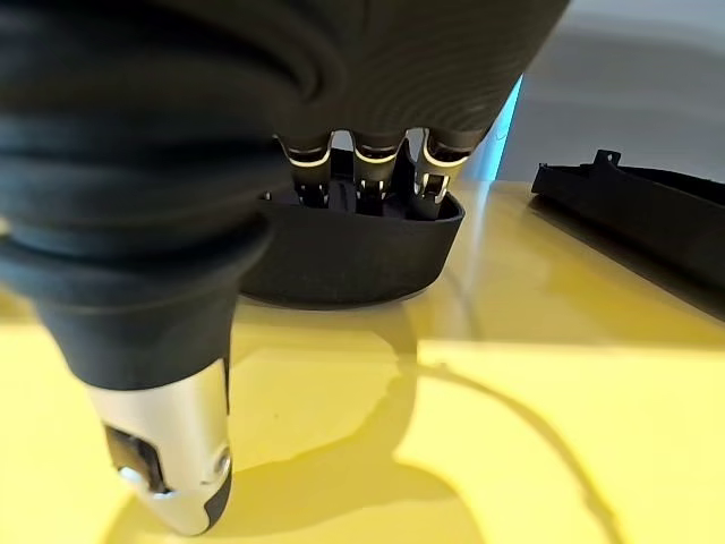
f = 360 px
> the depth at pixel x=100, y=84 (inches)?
The depth is 1.6 inches.
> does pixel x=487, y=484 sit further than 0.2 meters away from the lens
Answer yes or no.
no
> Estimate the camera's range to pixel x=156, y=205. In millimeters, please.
Pixel x=156, y=205 sits about 51 millimeters away.
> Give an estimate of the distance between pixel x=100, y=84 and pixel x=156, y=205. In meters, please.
approx 0.015 meters
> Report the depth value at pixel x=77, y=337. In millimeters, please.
Somewhere near 60 millimeters.
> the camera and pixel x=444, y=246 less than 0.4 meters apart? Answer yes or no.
yes
